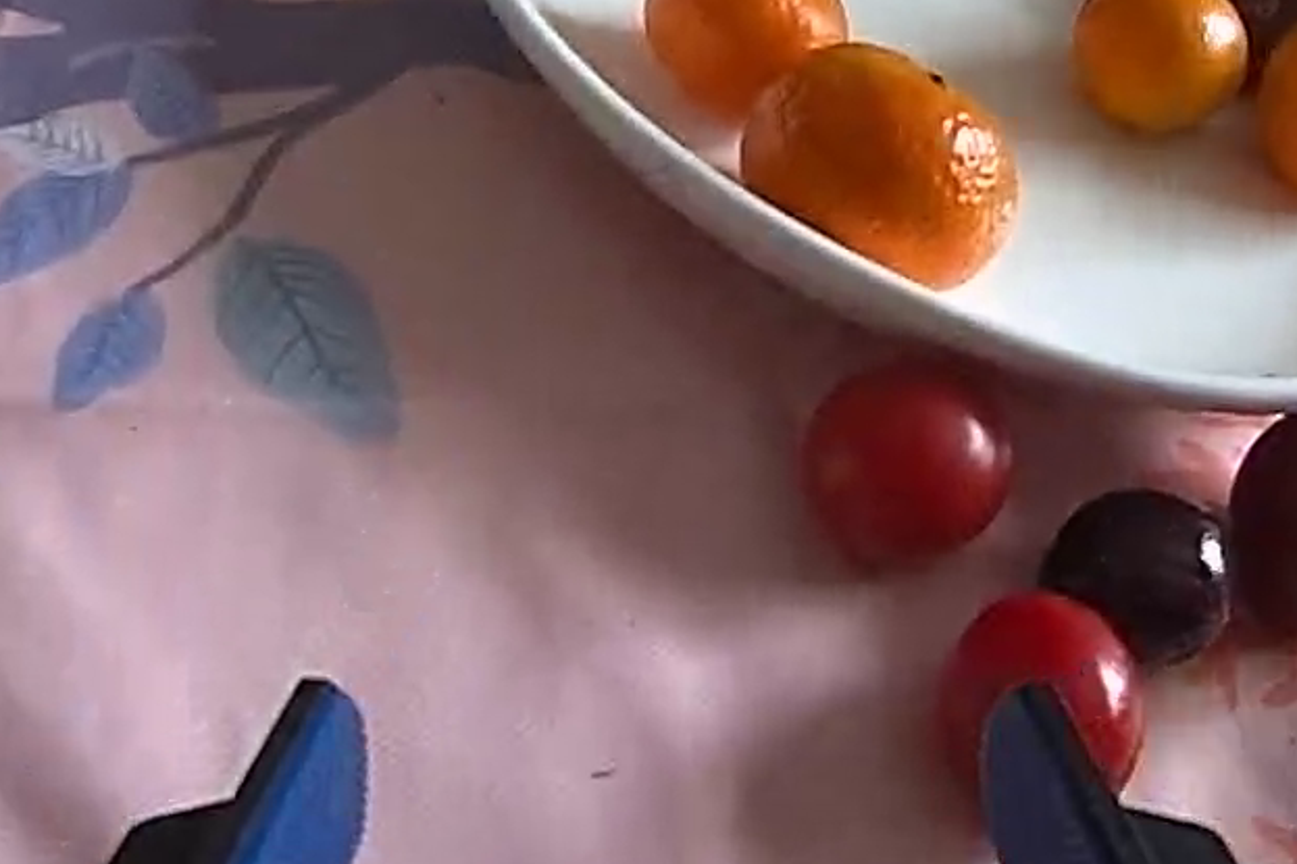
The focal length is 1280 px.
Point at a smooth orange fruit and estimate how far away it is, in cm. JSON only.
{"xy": [858, 144], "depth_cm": 18.9}
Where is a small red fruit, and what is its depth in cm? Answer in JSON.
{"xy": [904, 446], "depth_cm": 18.1}
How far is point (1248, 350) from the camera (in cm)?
22.9
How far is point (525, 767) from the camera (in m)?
0.17
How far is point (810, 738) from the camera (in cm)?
17.6
